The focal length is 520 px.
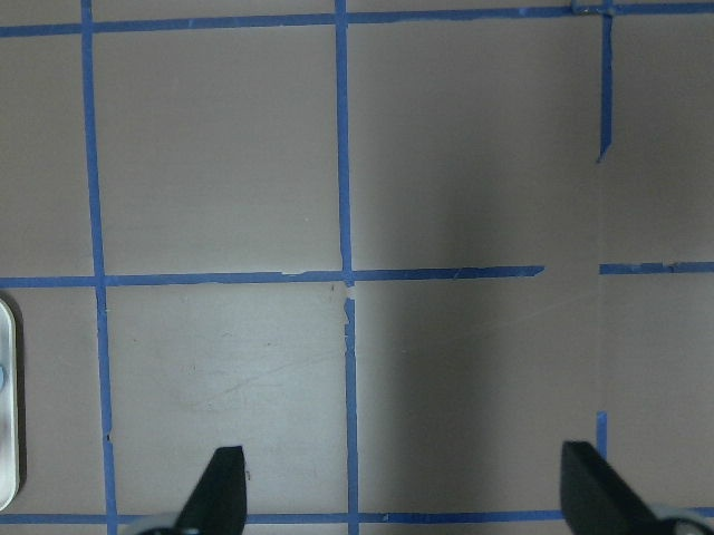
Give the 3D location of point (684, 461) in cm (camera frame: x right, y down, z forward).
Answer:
(31.2, 18.5, 49.5)

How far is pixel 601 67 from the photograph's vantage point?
0.473 metres

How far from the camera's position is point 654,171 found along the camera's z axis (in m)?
0.478

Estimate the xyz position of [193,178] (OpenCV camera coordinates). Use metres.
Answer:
(-0.157, -0.086, 0.489)

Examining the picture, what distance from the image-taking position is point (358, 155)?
48.4 cm

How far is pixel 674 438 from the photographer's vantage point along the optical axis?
49.4cm

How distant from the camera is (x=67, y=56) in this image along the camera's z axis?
48.4 cm

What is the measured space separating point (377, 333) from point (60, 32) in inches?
16.17

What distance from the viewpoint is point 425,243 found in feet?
1.599

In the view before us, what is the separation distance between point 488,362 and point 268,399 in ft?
0.702

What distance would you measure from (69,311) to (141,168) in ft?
0.509

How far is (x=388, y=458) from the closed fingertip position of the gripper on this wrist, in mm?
364

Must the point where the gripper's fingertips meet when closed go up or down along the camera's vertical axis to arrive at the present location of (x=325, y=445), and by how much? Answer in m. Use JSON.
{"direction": "down", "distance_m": 0.113}

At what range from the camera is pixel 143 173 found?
19.27 inches

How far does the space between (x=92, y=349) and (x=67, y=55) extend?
28.0 centimetres

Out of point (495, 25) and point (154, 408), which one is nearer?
point (495, 25)

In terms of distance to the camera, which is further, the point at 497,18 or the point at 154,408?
the point at 154,408

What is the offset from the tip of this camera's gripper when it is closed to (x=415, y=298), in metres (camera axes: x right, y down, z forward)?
(0.040, -0.030, 0.330)

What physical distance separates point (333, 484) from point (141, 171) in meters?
0.353

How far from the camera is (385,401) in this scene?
19.60 inches

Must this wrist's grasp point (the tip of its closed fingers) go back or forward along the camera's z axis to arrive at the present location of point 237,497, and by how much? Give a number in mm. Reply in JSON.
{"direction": "back", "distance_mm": 24}

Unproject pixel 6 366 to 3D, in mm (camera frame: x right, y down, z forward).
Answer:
(-341, 93, 497)

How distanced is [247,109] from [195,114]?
0.159 ft

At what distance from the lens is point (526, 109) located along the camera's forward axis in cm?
47.7
